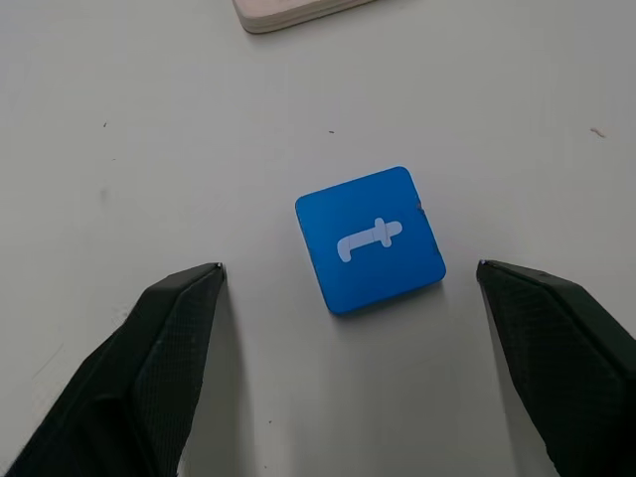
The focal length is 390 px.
### narrower than 2.8 inches, the blue block? Write 1 for yes and 0 for no.
1

### Find the distance between the blue block and the camera. I need it in inches. Round it. Reply in plain English.
The blue block is at a depth of 4 inches.

